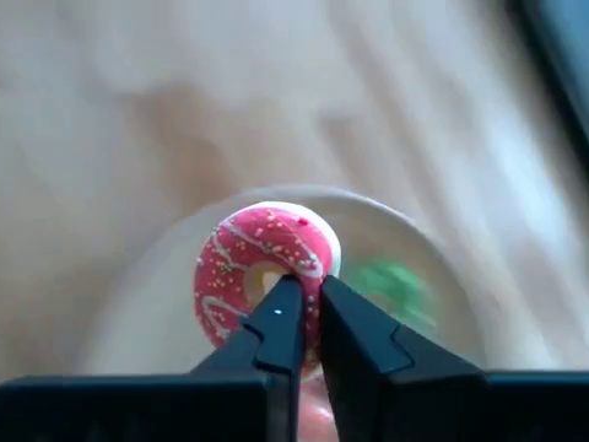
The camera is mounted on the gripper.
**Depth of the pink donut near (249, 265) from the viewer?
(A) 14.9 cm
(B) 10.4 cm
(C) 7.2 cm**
(B)

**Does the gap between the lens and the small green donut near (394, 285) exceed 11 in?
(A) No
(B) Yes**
(A)

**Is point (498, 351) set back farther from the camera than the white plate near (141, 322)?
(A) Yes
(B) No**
(A)

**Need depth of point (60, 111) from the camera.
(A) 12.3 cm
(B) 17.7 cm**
(B)

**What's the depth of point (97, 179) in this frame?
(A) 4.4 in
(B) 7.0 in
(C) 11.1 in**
(B)

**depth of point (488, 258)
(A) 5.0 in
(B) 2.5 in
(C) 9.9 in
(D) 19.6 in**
(C)

